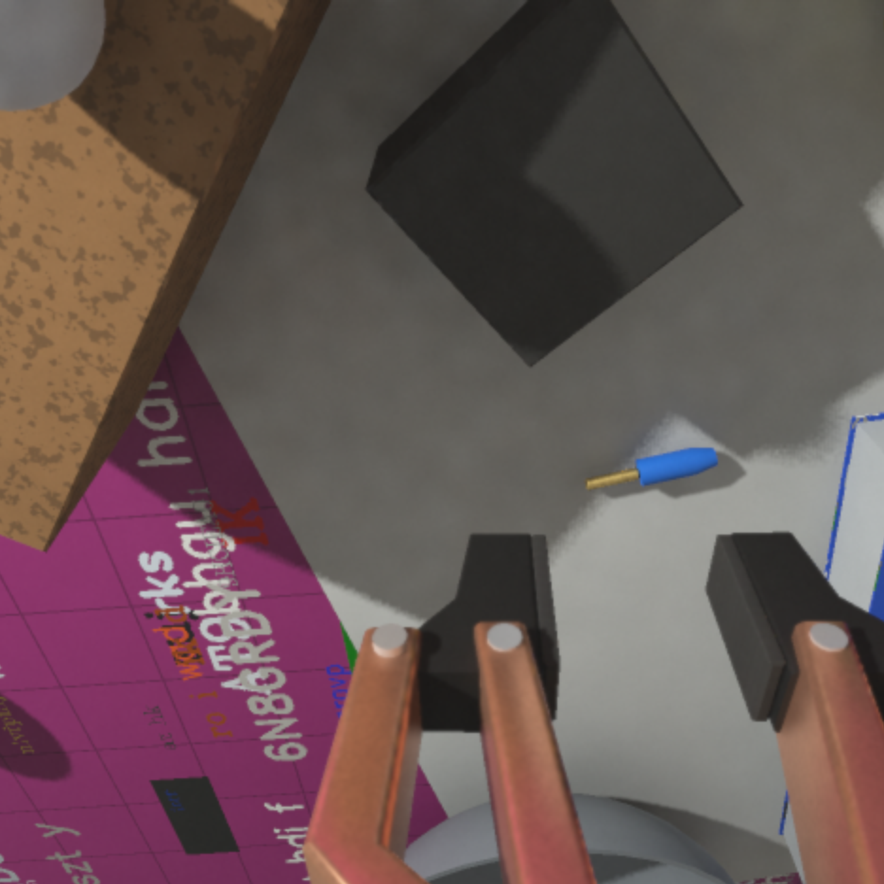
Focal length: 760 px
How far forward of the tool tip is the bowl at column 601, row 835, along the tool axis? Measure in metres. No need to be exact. 0.07 m.
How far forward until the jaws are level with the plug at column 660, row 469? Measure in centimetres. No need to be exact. 11 cm.
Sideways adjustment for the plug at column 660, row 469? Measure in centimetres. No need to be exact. 3 cm to the right.
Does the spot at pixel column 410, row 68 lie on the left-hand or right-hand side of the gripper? Left.
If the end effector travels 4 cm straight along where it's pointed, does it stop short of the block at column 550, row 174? Yep.
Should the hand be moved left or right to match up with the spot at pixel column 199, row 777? Left.
